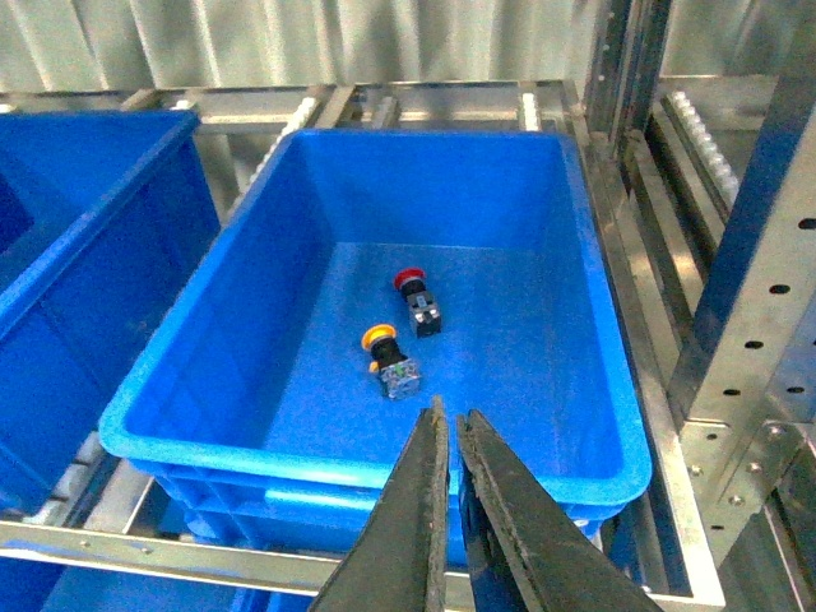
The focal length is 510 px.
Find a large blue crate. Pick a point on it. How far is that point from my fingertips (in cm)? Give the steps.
Where the fingertips would meet: at (447, 426), depth ≈ 10.0 cm
Large blue crate: at (250, 404), depth ≈ 49.1 cm
Ahead = object depth − fingertip depth = 49.1 − 10.0 = 39.1 cm
Right of the fingertips ≈ -16.0 cm
Down from the fingertips ≈ 6.7 cm
Straight-line distance = √(ahead² + right² + down²) = √(39.1² + (-16.0)² + 6.7²) = 42.8 cm
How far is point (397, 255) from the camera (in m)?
0.683
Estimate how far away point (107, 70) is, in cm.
116.5
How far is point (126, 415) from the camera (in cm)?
31.2
